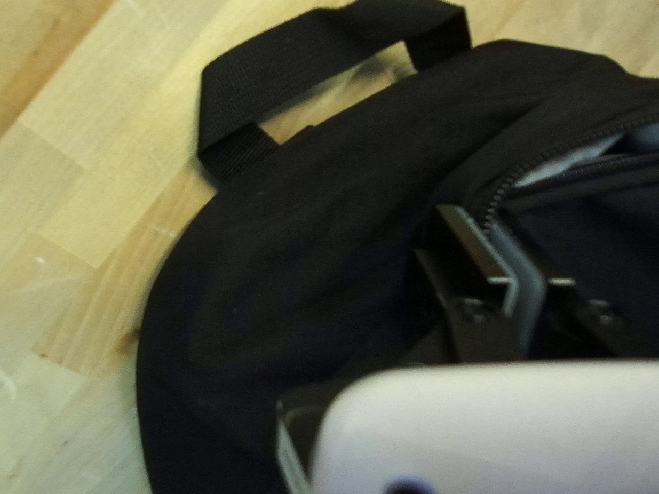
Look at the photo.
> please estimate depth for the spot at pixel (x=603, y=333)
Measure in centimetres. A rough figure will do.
roughly 12 centimetres
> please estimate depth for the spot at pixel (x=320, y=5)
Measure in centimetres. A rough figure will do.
roughly 22 centimetres
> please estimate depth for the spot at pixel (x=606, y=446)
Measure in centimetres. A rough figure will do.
roughly 8 centimetres
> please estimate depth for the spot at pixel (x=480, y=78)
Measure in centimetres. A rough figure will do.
roughly 22 centimetres
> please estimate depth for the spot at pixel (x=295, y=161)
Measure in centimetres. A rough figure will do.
roughly 21 centimetres
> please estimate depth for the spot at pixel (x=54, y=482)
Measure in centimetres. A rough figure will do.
roughly 23 centimetres
